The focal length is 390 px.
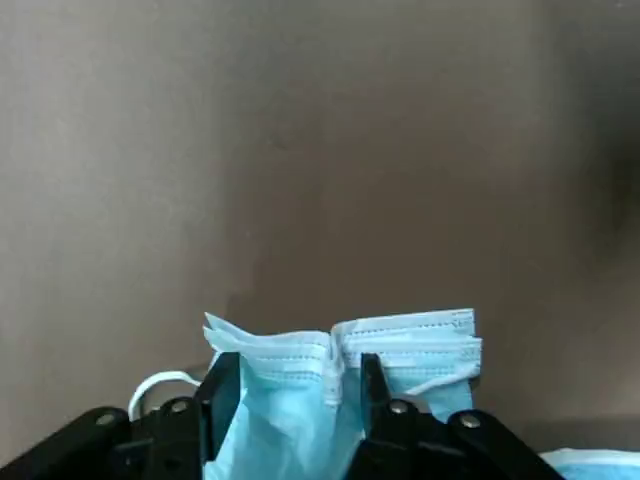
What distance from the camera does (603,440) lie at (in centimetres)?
17.8

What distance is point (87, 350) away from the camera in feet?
0.610

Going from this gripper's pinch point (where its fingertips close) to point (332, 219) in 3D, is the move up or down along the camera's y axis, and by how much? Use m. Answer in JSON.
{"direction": "up", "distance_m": 0.061}

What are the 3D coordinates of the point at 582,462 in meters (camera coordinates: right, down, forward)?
(0.114, 0.095, 0.168)

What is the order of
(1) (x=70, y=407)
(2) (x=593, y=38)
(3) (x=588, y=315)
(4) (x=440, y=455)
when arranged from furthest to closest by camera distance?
(1) (x=70, y=407)
(3) (x=588, y=315)
(2) (x=593, y=38)
(4) (x=440, y=455)

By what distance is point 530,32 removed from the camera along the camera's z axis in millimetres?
137

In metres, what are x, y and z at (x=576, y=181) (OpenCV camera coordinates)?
(0.099, -0.025, 0.150)

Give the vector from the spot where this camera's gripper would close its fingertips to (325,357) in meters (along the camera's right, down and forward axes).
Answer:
(0.010, -0.004, 0.007)

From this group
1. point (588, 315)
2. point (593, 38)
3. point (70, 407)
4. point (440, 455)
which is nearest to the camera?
point (440, 455)

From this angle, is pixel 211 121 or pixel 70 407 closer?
pixel 211 121

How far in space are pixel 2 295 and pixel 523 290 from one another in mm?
236

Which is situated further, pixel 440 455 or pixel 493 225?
pixel 493 225

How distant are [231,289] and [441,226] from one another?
9.4 centimetres

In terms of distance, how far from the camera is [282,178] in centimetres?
15.7

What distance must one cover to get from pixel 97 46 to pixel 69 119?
3.1cm

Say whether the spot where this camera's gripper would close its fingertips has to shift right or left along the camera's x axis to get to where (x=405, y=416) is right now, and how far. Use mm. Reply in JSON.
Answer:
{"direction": "right", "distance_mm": 30}

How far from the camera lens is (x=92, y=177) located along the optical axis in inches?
6.40

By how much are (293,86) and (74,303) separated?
140 millimetres

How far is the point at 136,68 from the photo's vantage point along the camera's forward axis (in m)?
0.150

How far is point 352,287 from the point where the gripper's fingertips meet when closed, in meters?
0.041

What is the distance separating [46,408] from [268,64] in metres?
0.201

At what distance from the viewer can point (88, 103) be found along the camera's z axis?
15.5 cm

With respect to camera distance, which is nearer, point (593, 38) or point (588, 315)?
point (593, 38)

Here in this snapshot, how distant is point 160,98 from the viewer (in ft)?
0.499

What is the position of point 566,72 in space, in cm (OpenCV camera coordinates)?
(8.9, -6.3, 14.0)

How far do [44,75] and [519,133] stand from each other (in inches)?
7.37

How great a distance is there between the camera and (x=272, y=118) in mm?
151
